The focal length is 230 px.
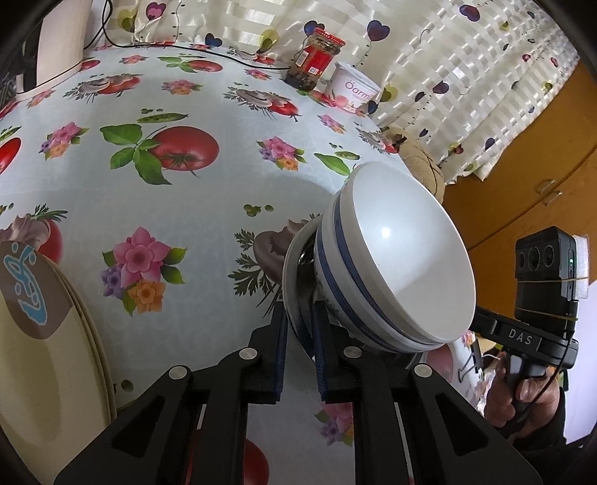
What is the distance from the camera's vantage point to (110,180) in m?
0.13

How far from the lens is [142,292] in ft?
0.37

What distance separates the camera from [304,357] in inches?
5.66

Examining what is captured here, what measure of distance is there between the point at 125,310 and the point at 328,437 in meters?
0.16

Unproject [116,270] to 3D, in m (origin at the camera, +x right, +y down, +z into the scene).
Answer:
(-0.111, 0.012, 0.109)

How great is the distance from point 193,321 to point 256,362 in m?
0.07

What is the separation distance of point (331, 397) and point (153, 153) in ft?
0.69

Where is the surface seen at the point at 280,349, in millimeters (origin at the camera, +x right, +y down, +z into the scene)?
(-6, 38, 83)

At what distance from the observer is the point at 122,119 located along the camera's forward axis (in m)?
0.15

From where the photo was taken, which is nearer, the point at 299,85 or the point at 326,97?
the point at 299,85

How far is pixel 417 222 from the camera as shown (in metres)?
0.14

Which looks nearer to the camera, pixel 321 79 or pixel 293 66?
pixel 293 66

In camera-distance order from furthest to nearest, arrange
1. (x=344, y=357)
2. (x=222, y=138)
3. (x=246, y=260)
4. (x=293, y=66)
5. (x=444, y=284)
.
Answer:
1. (x=293, y=66)
2. (x=222, y=138)
3. (x=246, y=260)
4. (x=444, y=284)
5. (x=344, y=357)

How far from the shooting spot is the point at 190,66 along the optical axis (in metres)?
0.26

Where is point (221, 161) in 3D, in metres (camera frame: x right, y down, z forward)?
(-0.068, -0.080, 0.188)

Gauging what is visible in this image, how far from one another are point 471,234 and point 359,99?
2.529 ft

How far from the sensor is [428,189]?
1.901ft

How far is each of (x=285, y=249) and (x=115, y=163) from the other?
0.16 meters

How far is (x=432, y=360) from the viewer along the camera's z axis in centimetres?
19.8

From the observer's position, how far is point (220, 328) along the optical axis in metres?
0.13

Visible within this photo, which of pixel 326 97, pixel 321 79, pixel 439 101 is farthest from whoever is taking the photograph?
pixel 439 101

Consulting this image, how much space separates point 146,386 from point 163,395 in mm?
63

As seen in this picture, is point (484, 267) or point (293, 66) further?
point (484, 267)
